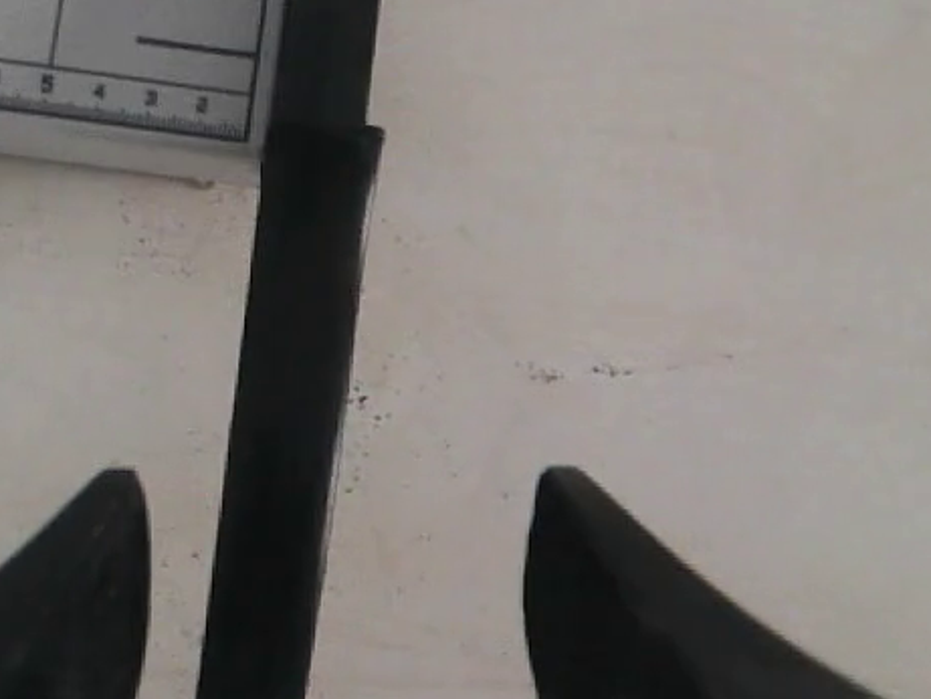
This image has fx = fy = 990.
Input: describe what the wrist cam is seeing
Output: Two dark gripper fingers reach in from the bottom over a pale, speckled surface, with a long black strip running top to bottom and part of a light-coloured object with a numbered scale at the top left.
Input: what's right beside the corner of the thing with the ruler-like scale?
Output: a long black strip
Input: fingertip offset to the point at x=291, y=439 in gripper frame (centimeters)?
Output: left 0.5 cm, up 2.2 cm and back 1.5 cm
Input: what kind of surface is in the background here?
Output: pale, off-white surface with dark specks
